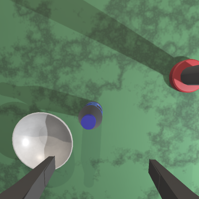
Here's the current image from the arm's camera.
How far must the arm move sideways so the gripper is aligned with the bowl at (42,139)?
A) left: 18.9 centimetres
B) right: 18.9 centimetres
A)
Operator question: how far should I jog the arm left/right and up/down to center on the bottle at (88,117)?
A) right: 2.6 centimetres and up: 1.3 centimetres
B) left: 2.6 centimetres and up: 1.3 centimetres
B)
Question for the scene: gripper goes 10 centimetres ahead in its facing direction — is the bowl at (42,139) still beyond it?
A) Yes
B) No
A)
If the end effector travels 6.8 centimetres straight along where it's pointed, does it stop short of the bottle at (88,117)?
A) No
B) Yes
B)
